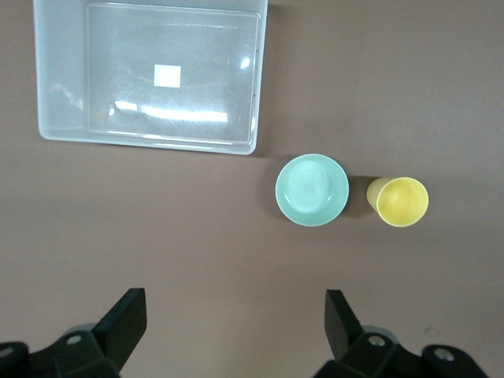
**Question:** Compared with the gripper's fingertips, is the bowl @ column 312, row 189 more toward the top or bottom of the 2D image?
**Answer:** top

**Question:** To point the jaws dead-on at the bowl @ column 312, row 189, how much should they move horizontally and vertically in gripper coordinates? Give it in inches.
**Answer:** right by 4.4 inches / up by 1.3 inches

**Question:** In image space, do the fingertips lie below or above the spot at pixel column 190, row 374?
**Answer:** above

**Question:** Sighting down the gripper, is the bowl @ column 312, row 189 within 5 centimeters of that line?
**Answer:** no

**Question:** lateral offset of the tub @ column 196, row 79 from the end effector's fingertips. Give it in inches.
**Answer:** left by 3.5 inches

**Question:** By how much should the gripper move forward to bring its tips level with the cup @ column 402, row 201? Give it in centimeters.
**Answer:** 34.8 centimeters

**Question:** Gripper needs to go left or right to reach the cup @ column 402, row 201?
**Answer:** right

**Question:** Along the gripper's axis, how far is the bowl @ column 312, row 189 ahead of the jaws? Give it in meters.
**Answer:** 0.383 meters

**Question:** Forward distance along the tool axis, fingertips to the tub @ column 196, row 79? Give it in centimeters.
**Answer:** 37.5 centimeters

